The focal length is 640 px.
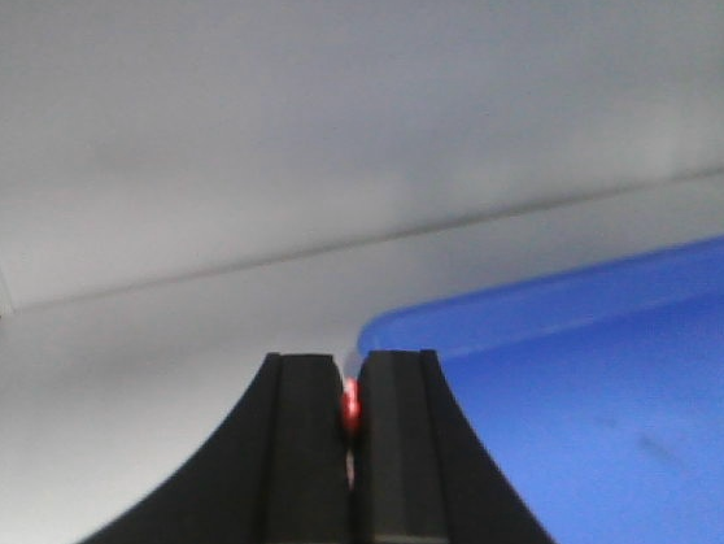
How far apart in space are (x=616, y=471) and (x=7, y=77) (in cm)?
47.5

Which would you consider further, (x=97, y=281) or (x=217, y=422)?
(x=97, y=281)

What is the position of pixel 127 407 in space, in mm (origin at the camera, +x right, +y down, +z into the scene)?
(-147, 85, 407)

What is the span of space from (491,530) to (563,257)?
1.606 feet

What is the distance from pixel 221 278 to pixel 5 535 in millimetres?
273

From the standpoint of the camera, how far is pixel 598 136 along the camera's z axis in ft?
2.065

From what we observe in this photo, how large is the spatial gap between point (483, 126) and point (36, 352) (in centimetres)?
42.0

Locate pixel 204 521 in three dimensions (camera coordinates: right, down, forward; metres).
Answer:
(-0.017, 0.027, 0.072)

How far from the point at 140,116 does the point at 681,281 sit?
16.61 inches

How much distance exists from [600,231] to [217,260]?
343 mm

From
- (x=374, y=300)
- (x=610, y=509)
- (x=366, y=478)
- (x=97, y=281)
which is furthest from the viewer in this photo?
(x=97, y=281)

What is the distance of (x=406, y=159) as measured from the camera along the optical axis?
0.583 m

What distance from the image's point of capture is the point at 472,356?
0.413 meters

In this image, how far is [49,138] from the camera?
48.8cm

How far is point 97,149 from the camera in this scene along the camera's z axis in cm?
50.2

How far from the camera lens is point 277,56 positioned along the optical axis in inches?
20.16

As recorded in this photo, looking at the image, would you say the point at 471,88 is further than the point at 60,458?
Yes

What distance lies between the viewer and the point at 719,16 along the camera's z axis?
61.1cm

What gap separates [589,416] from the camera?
35.4cm

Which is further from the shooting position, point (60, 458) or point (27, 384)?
point (27, 384)

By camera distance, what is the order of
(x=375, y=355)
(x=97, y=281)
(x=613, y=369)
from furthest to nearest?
(x=97, y=281)
(x=613, y=369)
(x=375, y=355)

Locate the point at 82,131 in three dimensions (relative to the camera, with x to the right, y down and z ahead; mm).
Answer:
(-219, -110, 493)

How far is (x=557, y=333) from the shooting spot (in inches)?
16.90
